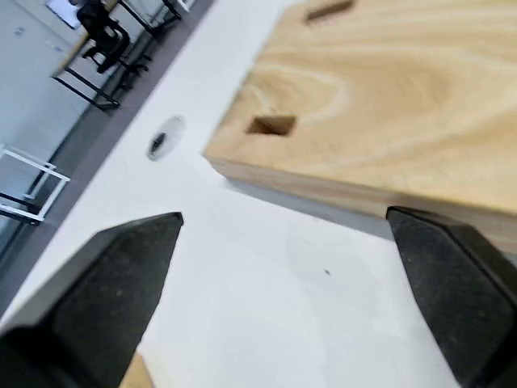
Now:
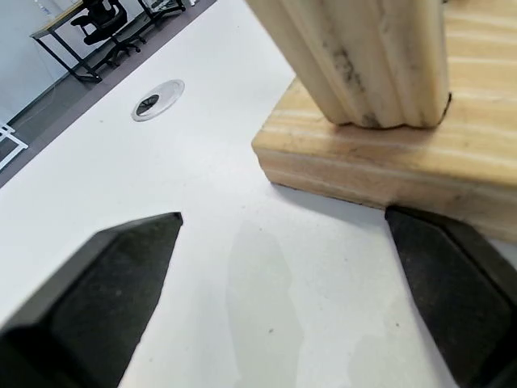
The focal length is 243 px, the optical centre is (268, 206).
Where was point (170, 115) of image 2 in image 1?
[178, 152]
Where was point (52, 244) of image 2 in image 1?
hidden
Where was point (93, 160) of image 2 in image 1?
[123, 201]
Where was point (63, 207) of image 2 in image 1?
hidden
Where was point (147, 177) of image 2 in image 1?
hidden
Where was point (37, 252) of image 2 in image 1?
hidden
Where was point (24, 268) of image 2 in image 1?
hidden
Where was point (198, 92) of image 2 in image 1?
[197, 126]
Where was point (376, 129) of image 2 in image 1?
moved
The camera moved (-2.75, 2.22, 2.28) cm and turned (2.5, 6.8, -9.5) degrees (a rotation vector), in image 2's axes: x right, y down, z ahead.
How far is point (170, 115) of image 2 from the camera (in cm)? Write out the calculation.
Match in image 1: (178, 152)
Lens distortion: small
With the camera's turn undone = (178, 152) rotated by (-2.5, -6.8, 9.5) degrees = (155, 143)
Parallax in y = 143 - 115 = 28 px
Pixels from centre = 143 - 206 = -63 px
Depth = (focal length * move down - pixels from centre * move ahead) / parallax = (243 * 2.22 - (-63) * 2.28) / 28 = (539.46 - (-143.64)) / 28 = 683.1 / 28 = 24.4 cm
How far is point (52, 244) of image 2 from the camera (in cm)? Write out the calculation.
Match in image 1: hidden, so can't triangulate
Estimated depth ≈ 19.6 cm
